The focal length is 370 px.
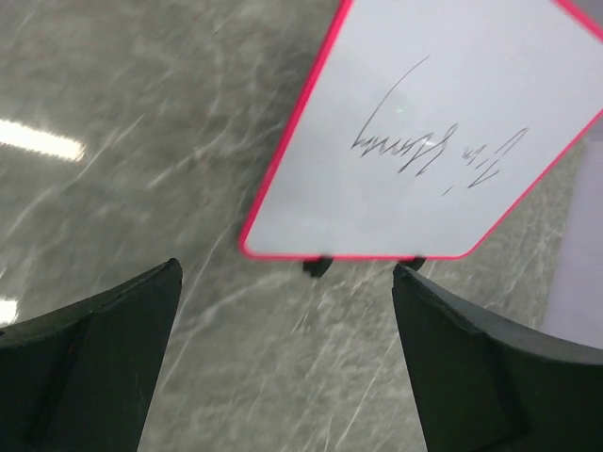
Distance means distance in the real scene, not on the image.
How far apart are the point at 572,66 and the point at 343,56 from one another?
0.230 m

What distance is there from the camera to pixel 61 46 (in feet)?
0.864

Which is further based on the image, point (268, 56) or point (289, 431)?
point (289, 431)

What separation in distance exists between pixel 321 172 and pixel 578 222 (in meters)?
0.752

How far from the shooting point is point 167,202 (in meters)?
0.317

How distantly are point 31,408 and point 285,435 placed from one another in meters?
0.407

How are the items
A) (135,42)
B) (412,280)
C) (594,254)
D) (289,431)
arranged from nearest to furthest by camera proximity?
(412,280)
(135,42)
(289,431)
(594,254)

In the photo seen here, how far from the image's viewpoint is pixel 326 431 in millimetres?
452

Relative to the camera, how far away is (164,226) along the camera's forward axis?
0.318 m

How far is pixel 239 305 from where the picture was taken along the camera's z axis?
0.366 metres

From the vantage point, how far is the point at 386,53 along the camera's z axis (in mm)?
244

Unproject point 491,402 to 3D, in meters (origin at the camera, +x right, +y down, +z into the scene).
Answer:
(0.041, 0.037, 0.078)

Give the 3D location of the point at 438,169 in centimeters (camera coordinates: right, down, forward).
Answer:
(13.3, -5.7, 35.2)

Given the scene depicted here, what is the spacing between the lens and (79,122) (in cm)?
27.5

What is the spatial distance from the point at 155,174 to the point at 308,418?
1.066 feet

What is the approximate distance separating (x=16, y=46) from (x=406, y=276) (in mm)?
297

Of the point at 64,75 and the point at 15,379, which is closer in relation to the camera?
the point at 15,379

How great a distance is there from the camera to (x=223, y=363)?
0.364 m

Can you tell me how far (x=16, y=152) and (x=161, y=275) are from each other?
0.207m

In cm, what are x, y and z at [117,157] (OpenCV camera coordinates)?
(-14.5, -5.6, 29.2)

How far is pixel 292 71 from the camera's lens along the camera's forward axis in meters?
0.367

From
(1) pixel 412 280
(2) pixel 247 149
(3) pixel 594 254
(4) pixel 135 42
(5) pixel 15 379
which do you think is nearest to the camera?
(5) pixel 15 379

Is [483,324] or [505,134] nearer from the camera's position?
[483,324]
